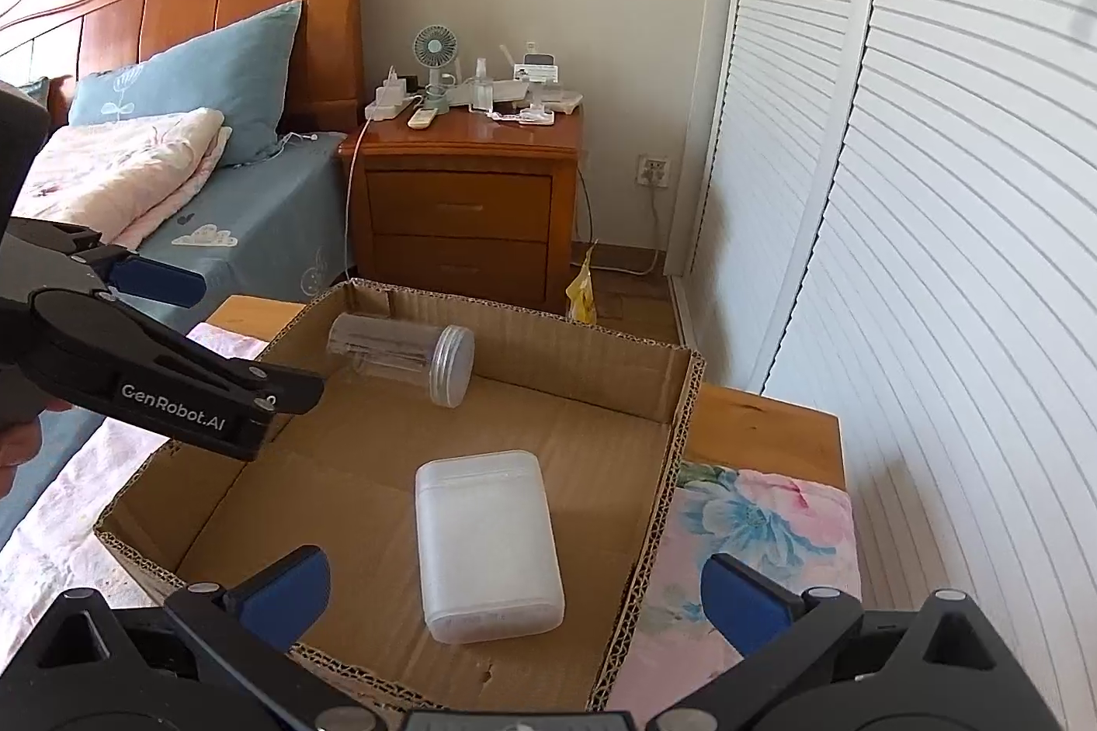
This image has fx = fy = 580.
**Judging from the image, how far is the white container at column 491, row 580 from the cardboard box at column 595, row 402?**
17.6 cm.

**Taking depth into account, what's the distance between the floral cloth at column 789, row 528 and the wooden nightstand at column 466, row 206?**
95.9 cm.

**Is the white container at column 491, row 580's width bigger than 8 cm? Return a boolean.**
False

